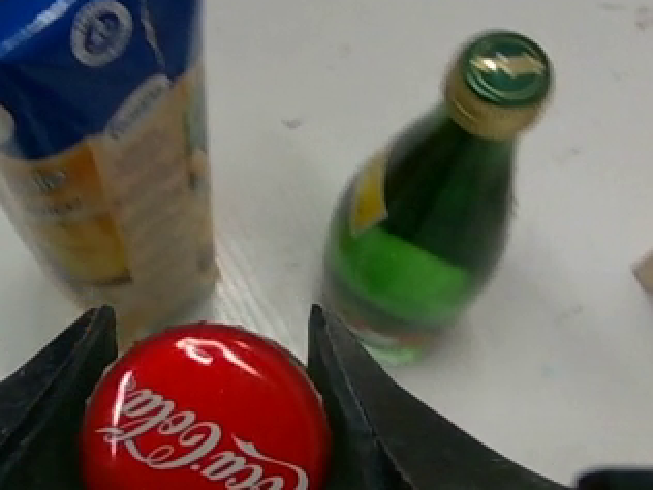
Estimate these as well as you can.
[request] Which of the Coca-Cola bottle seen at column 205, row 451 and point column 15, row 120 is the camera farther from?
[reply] point column 15, row 120
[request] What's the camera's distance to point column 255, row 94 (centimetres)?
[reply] 43.2
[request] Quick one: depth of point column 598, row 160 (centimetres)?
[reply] 43.8
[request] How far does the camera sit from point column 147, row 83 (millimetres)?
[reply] 206
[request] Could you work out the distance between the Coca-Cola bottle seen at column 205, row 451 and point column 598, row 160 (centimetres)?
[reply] 38.9
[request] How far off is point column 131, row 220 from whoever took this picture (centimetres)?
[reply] 26.1
